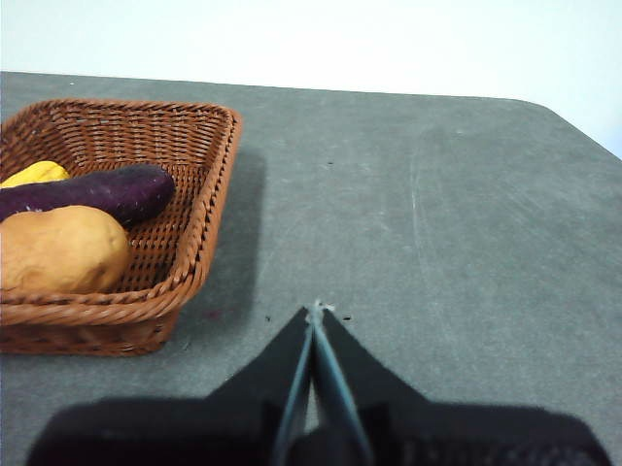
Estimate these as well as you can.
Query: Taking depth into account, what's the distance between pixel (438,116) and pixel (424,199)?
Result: Roughly 0.27 m
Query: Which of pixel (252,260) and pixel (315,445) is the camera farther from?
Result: Pixel (252,260)
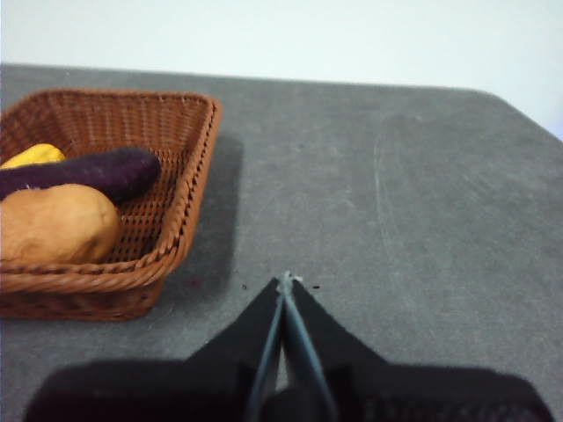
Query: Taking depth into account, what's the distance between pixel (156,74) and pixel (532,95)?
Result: Roughly 0.68 m
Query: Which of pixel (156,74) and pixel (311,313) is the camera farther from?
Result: Pixel (156,74)
